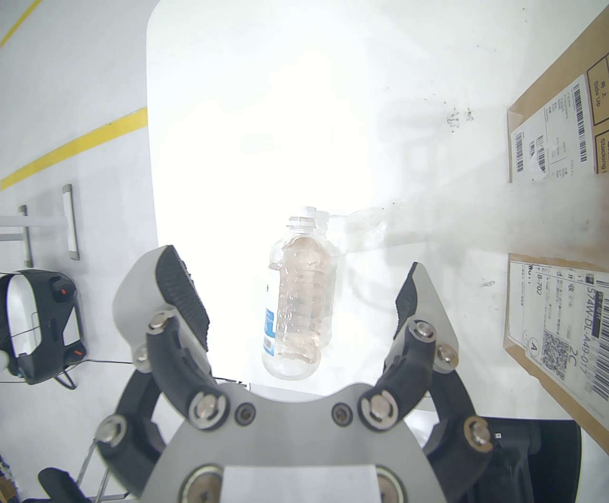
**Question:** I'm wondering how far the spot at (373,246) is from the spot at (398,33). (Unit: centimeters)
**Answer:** 22.7 centimeters

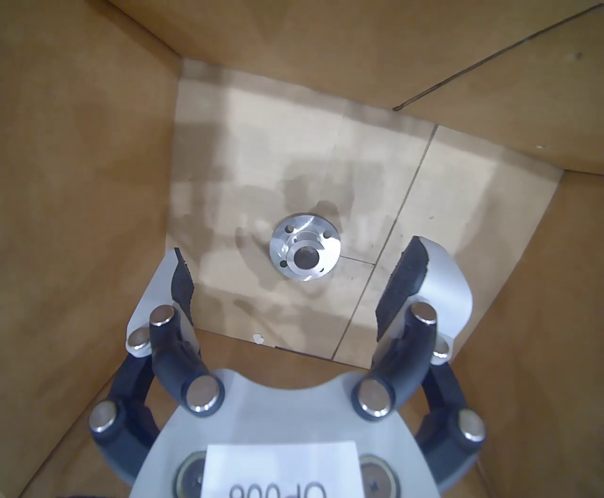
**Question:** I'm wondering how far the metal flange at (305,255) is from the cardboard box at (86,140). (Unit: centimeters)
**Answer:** 14.2 centimeters

